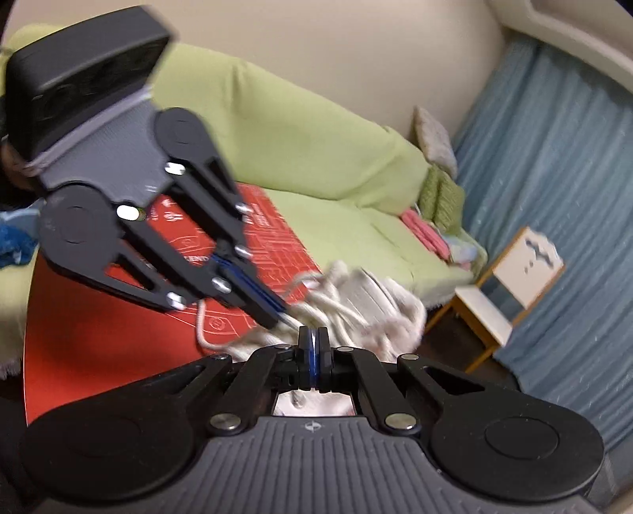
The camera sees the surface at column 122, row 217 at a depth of 12 cm.
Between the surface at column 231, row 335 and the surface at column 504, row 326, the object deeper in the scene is the surface at column 504, row 326.
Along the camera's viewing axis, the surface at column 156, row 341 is 25 cm out.
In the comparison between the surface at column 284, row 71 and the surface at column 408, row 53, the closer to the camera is the surface at column 284, row 71.
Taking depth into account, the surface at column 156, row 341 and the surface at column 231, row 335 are 8 cm apart.
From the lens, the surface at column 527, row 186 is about 167 cm away.
